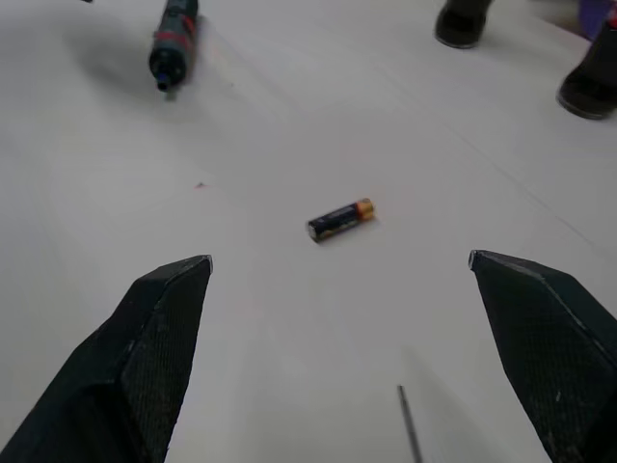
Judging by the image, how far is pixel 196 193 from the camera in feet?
0.851

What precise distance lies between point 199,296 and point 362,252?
0.515 ft

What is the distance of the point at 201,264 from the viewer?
97 millimetres

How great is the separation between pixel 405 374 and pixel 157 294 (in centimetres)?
14.2

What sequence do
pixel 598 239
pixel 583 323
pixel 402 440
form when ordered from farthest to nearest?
1. pixel 598 239
2. pixel 402 440
3. pixel 583 323

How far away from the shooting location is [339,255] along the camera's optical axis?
0.775ft

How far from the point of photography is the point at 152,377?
0.215 ft

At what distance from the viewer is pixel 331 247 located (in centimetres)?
23.9

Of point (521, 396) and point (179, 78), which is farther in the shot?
point (179, 78)

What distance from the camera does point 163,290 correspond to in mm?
72

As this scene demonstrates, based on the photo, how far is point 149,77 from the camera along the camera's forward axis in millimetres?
339

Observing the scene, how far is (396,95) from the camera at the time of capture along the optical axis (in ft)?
1.168

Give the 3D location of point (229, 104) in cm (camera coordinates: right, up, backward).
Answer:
(-6.2, 10.9, -32.4)

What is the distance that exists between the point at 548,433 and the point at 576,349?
1.9 centimetres

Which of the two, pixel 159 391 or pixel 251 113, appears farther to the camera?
pixel 251 113

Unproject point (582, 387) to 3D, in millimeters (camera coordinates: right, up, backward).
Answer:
(46, -26, -62)

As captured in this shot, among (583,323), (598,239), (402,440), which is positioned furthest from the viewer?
(598,239)

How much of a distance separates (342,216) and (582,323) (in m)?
0.172

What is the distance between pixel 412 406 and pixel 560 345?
0.381ft

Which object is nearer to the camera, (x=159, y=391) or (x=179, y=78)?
(x=159, y=391)

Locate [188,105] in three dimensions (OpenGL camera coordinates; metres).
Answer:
(-0.097, 0.106, -0.319)

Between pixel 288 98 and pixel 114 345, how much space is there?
0.306m

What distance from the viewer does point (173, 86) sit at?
1.089 ft
